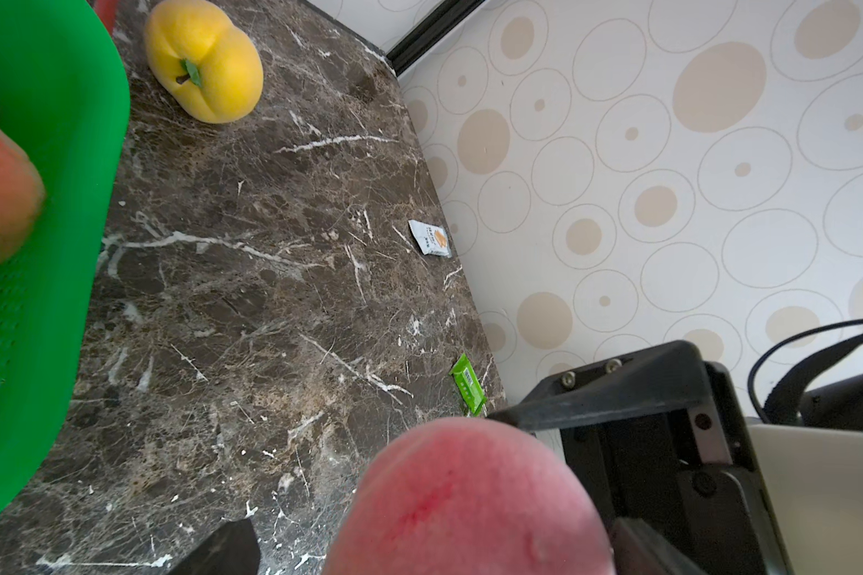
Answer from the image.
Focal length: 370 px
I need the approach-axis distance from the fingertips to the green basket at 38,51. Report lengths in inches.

6.4

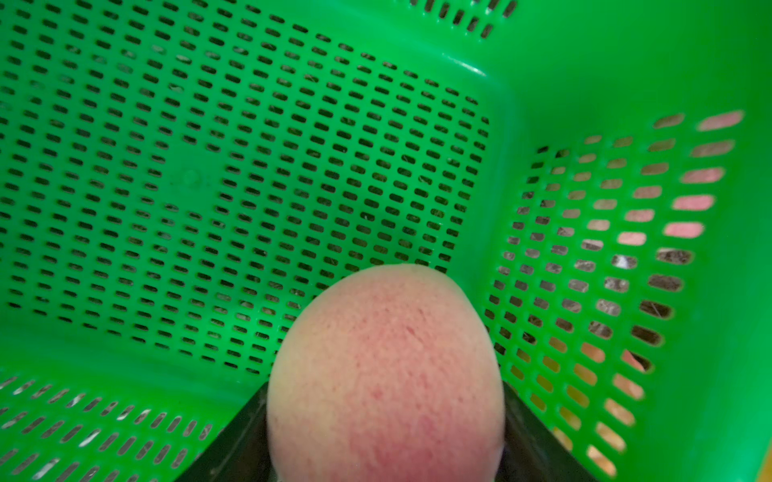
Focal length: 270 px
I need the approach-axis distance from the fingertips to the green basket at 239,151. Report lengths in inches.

3.0

